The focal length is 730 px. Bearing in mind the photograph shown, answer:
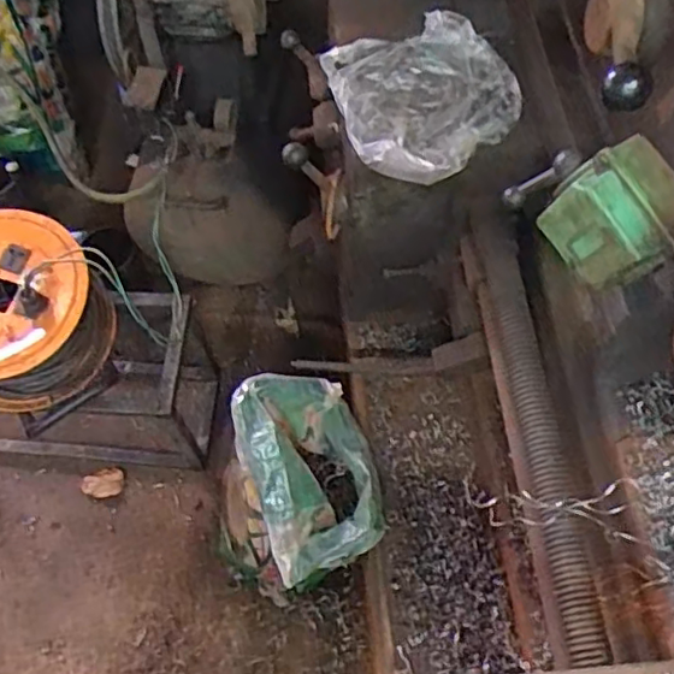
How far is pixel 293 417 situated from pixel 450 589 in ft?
1.05

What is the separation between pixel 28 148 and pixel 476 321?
3.651ft

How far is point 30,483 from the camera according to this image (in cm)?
143.9

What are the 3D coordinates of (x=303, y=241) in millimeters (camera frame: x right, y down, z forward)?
(-61, -174, 1337)

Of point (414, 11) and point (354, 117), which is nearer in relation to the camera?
point (354, 117)

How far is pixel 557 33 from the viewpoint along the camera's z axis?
872 mm

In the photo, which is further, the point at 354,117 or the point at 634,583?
the point at 354,117

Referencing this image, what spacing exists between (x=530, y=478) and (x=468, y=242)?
0.31 metres

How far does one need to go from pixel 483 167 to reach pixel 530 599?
21.22 inches

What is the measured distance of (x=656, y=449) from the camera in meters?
0.74

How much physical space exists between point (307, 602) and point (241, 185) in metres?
0.76

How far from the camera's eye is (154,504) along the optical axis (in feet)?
4.66

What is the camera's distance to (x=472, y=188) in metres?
0.87

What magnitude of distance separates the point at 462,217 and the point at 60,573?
1032 millimetres

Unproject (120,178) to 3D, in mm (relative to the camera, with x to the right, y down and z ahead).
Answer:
(-499, -365, 1674)

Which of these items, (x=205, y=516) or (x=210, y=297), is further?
(x=210, y=297)

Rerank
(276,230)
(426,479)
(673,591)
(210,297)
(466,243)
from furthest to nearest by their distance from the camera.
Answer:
(210,297), (276,230), (426,479), (466,243), (673,591)

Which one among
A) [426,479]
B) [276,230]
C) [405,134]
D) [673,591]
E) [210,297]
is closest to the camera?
[673,591]

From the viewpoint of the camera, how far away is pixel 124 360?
1.52 metres

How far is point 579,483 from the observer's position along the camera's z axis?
2.464ft

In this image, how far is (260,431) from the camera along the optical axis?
3.120 ft

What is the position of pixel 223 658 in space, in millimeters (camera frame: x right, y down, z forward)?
(-205, 581, 1300)

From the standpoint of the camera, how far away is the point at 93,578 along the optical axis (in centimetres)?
137.6
